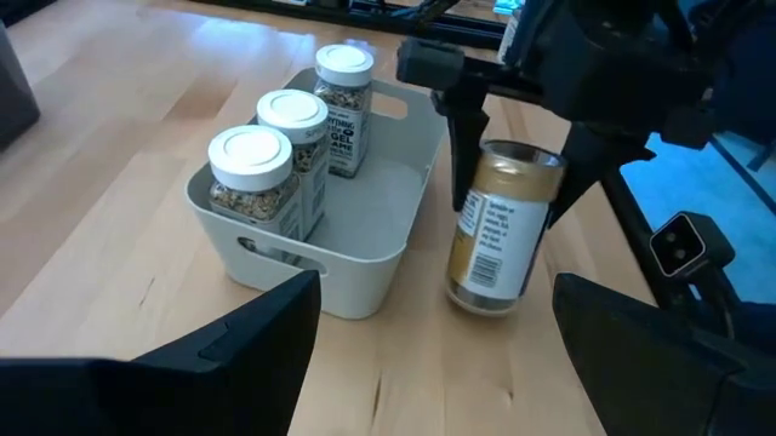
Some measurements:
Compared with the fingertips, the grey tray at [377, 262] sits off to the side by 0.02 meters to the left.
The tan-topped spice jar is located 0.14 meters from the end effector's fingertips.
The axial distance from the jaws to the grey tray is 0.10 meters.
